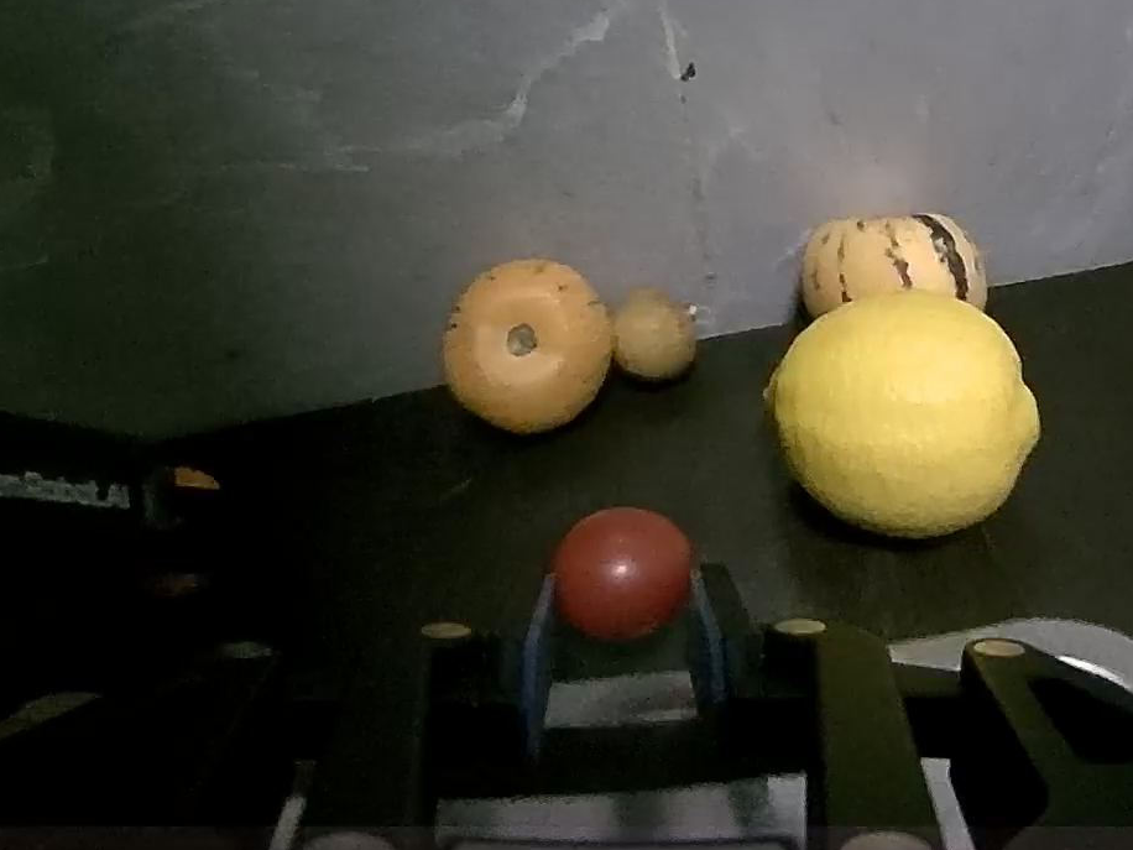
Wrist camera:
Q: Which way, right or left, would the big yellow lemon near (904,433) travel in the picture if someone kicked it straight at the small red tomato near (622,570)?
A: Left
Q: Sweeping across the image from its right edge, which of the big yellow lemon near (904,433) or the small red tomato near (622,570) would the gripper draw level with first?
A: The big yellow lemon
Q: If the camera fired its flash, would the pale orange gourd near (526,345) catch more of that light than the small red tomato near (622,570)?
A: No
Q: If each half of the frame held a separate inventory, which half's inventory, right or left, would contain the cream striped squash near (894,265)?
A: Right
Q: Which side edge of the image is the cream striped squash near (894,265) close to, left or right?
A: Right
